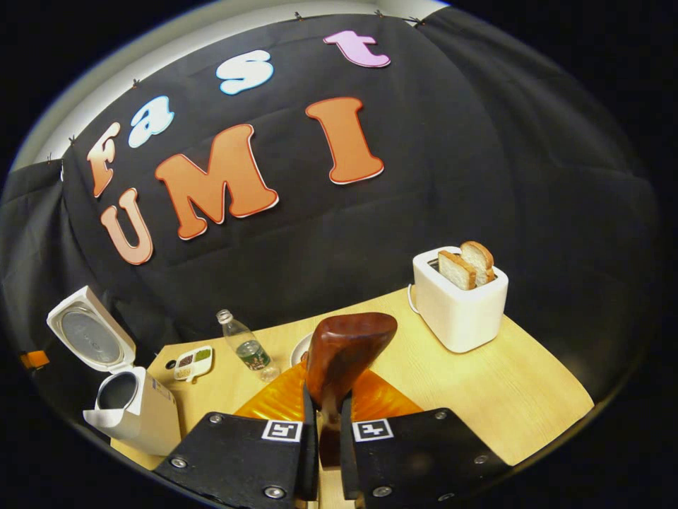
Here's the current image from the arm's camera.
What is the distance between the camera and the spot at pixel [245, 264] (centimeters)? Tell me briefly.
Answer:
Maybe 68.2 cm.
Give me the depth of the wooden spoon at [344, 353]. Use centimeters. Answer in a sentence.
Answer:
I'd say 7.1 cm.
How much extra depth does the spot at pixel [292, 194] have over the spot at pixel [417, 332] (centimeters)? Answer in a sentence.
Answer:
It's 15.2 cm deeper.
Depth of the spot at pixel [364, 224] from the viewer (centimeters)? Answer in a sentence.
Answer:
Its depth is about 68.0 cm.
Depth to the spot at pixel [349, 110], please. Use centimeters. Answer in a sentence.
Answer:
It's 55.4 cm away.
